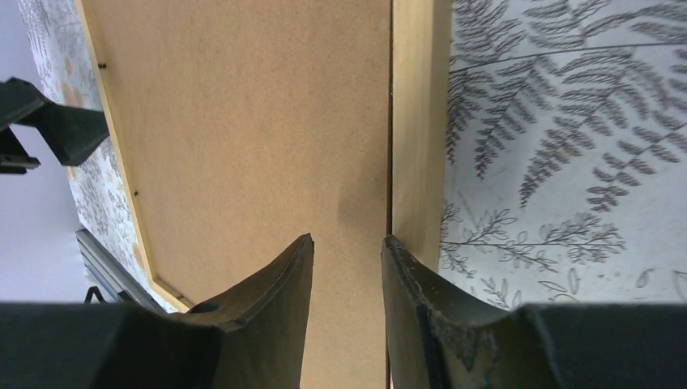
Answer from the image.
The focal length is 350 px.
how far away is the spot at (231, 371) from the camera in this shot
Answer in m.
About 0.055 metres
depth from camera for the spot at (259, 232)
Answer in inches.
About 9.1 inches
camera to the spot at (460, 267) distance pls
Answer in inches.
About 5.9 inches
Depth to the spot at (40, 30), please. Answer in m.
About 0.435 metres
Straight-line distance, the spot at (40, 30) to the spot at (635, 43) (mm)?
About 598 millimetres
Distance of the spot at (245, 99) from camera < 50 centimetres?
Yes
